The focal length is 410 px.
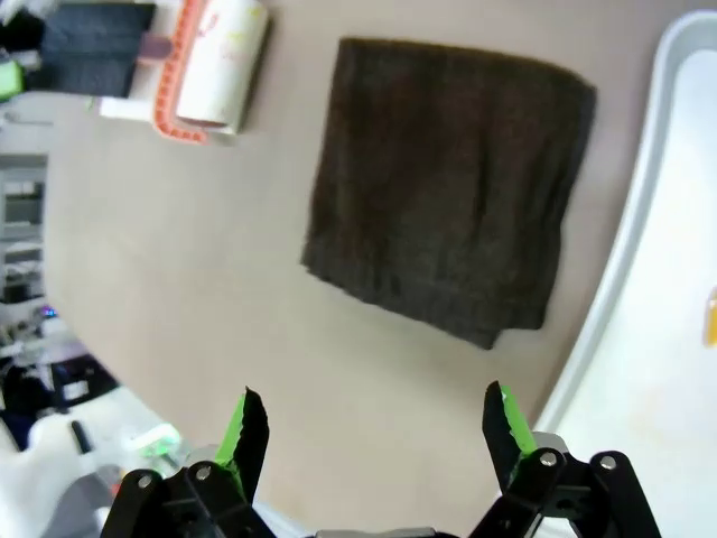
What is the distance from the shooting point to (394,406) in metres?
0.282

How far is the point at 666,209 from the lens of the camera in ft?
0.585

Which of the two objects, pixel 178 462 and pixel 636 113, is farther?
pixel 178 462

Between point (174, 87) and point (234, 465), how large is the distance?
279 mm

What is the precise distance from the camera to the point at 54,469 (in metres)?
0.442

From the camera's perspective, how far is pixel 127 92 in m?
0.263

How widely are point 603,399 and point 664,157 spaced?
144mm

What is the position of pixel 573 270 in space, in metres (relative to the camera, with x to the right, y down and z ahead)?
(0.124, -0.004, 0.215)

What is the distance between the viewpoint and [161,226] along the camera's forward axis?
38.2 centimetres

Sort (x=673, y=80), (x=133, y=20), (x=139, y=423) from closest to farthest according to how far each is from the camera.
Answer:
(x=673, y=80)
(x=133, y=20)
(x=139, y=423)

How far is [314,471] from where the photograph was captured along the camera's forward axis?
32.7 centimetres

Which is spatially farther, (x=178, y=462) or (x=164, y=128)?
(x=178, y=462)

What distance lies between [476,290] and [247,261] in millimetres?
188

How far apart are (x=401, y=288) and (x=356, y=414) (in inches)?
4.27

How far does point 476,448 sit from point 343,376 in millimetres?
111

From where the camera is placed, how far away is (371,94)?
252 millimetres

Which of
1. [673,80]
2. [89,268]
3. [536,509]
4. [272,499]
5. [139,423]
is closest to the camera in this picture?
[536,509]

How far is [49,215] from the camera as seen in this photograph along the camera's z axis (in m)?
0.540

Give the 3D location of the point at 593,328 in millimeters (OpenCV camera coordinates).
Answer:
(121, 27, 186)

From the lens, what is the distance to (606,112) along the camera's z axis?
192mm

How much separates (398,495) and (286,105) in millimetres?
316

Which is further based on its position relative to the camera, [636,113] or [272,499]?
[272,499]

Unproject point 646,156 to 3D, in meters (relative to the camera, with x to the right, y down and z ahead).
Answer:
(0.141, -0.059, 0.160)
